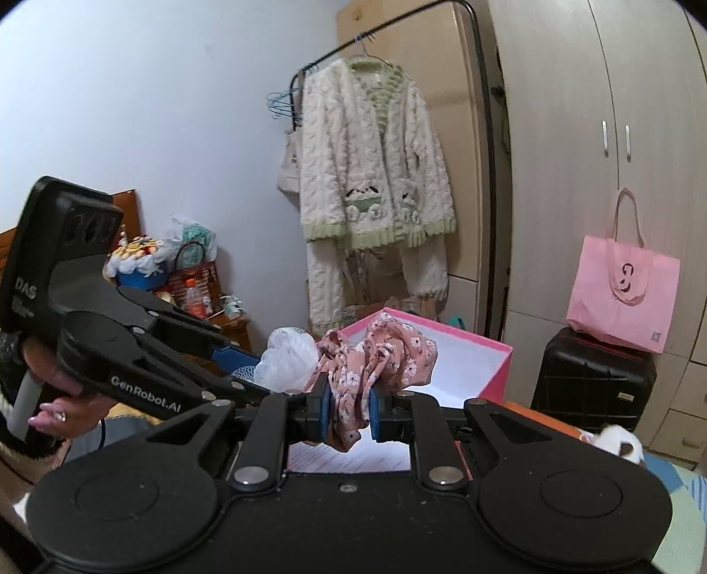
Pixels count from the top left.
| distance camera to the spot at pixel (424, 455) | 0.063 m. |
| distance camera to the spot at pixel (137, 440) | 0.061 m. |
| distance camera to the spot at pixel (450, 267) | 1.307 m. |
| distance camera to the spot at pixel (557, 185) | 0.787 m. |
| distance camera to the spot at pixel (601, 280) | 0.695 m. |
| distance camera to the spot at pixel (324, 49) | 1.358 m. |
